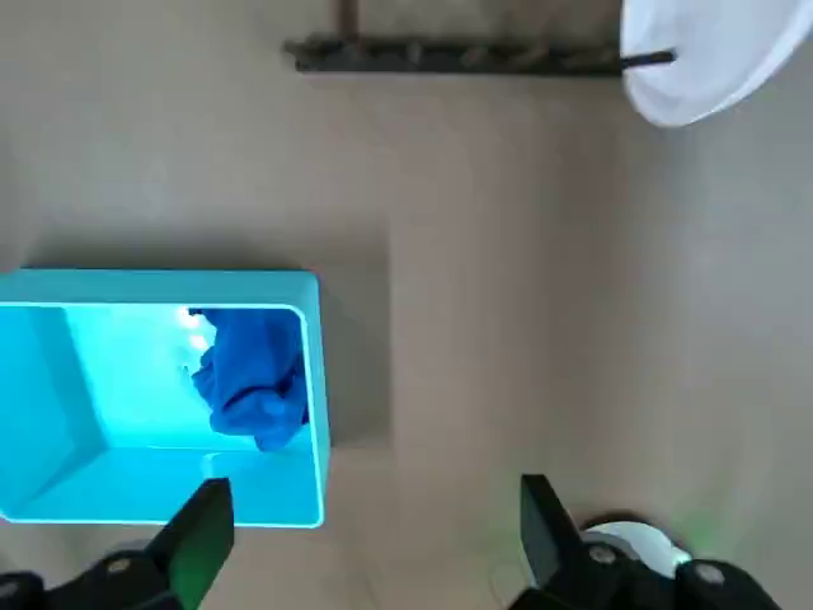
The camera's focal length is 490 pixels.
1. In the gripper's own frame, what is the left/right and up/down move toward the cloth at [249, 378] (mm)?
140 mm left, 46 mm down
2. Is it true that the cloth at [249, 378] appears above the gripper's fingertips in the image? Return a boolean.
true
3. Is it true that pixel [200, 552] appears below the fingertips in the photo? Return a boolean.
true
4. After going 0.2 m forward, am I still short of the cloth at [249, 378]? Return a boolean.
true
